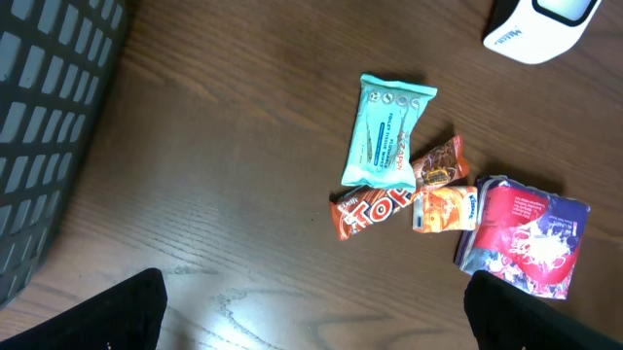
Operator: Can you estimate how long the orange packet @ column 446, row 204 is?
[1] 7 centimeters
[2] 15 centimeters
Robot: 1
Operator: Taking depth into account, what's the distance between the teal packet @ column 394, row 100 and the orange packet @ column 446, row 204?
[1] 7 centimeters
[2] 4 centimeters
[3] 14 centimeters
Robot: 3
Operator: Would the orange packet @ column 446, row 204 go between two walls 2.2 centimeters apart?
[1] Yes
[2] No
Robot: 2
